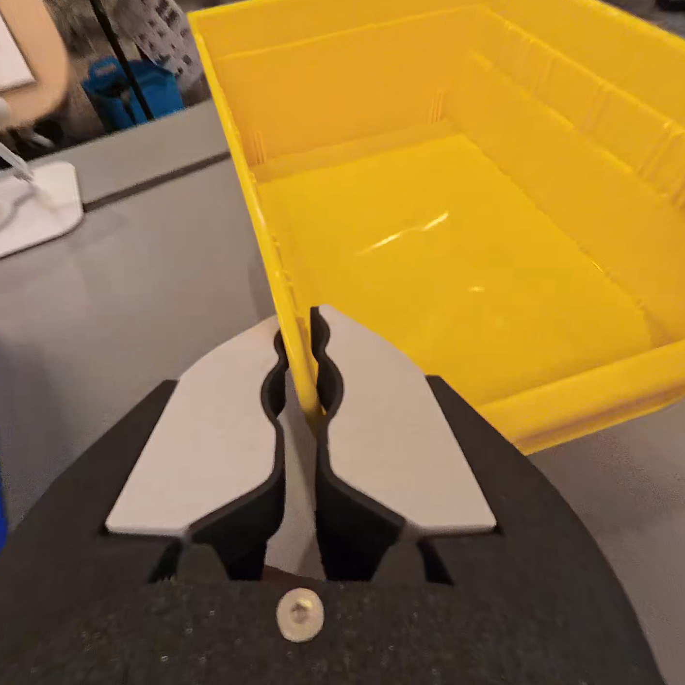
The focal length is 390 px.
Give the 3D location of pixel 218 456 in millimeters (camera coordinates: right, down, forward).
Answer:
(-24, 22, 72)

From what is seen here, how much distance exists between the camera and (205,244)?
14.15 inches

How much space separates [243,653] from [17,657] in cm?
2.9

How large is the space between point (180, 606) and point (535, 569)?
1.98 inches

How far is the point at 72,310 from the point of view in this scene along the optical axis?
0.317 metres

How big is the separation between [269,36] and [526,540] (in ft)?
1.027

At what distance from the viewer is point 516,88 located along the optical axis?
0.278 metres

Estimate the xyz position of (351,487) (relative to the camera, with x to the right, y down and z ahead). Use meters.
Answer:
(0.001, 0.026, 0.069)

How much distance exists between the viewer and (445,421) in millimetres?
85

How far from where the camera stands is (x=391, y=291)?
0.819 ft

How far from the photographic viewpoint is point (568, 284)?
251mm

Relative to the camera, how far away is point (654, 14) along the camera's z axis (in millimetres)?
2291

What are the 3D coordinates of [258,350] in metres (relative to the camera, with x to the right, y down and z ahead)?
(-0.023, 0.002, 0.102)

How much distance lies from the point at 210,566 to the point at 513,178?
0.323m

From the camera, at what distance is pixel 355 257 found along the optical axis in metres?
0.264

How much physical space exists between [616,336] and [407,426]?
0.660ft

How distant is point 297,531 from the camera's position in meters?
0.209
